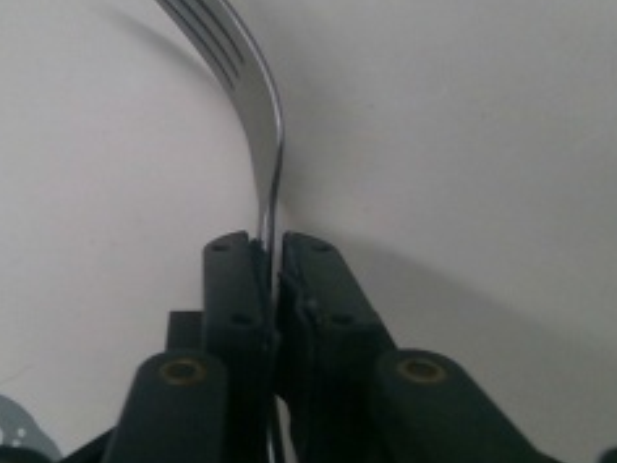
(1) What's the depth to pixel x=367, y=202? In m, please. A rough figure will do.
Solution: 0.12 metres.
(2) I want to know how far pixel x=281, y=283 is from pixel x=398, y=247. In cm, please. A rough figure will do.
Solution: 3 centimetres.
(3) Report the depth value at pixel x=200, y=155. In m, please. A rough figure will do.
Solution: 0.12 metres.
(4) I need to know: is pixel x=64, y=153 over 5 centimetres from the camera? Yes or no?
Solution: Yes.
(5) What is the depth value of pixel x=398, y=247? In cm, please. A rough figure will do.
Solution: 11 centimetres.
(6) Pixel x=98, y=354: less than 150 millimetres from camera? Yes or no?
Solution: Yes.
